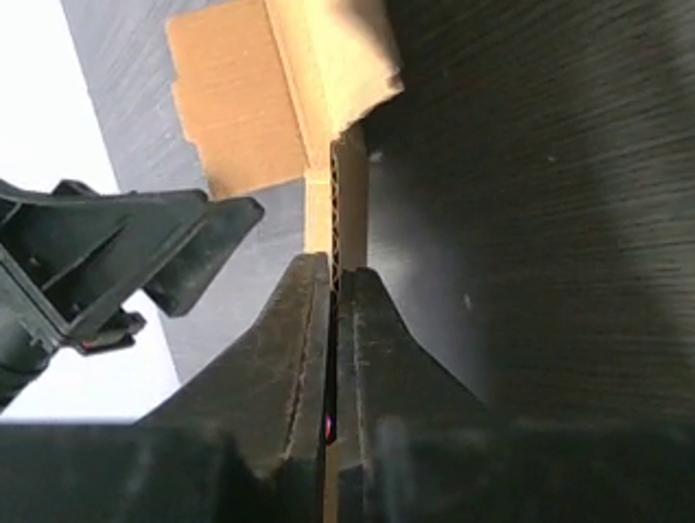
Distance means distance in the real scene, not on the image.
The distance from the point at column 355, row 329 to the point at column 149, row 515 is 0.076 m.
The point at column 632, row 130 is at a depth of 0.211 m.
Taking depth into account, the point at column 49, row 268 and the point at column 350, row 362 are 0.329 m apart.
Seen from the camera, the point at column 49, row 268 lies at a depth of 0.398 m.
The camera is separated from the point at column 149, row 515 by 0.034 m.
From the viewpoint of this photo, the point at column 350, row 362 is 0.100 m away.
From the viewpoint of this photo, the point at column 567, row 222 is 0.246 m away.
